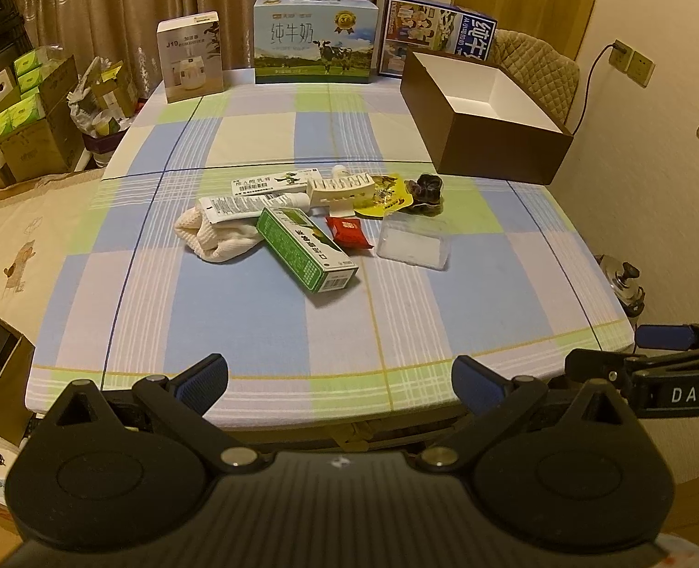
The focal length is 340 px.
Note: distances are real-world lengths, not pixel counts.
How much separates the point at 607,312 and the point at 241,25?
1.762 metres

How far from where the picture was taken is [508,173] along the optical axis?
0.537m

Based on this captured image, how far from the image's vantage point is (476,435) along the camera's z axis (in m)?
0.068

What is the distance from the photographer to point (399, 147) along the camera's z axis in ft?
1.873

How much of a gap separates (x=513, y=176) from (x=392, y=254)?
0.314 metres

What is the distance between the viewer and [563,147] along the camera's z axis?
485mm

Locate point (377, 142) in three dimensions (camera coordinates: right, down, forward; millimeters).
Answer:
(50, -251, 572)

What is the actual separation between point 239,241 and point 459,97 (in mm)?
680

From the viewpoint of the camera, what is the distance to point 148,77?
4.235 feet

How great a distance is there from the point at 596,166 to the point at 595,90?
255 mm

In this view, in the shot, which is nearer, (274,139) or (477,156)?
(477,156)

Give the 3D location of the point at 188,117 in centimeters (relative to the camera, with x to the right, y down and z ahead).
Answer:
(-32.3, -33.4, 58.0)

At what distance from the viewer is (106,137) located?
0.930m

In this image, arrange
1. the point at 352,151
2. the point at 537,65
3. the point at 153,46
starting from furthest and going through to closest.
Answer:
1. the point at 153,46
2. the point at 537,65
3. the point at 352,151

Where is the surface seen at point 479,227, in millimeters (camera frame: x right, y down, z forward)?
(188, -81, 466)

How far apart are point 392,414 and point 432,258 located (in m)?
0.198

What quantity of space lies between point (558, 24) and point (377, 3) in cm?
87.7

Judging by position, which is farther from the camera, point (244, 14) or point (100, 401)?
point (244, 14)

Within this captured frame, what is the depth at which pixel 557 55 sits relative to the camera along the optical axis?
2.426ft

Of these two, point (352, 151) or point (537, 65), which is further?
point (537, 65)

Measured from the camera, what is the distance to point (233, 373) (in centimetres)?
30.9

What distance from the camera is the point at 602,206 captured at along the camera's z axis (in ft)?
2.784

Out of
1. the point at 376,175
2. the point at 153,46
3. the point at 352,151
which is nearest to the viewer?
the point at 376,175
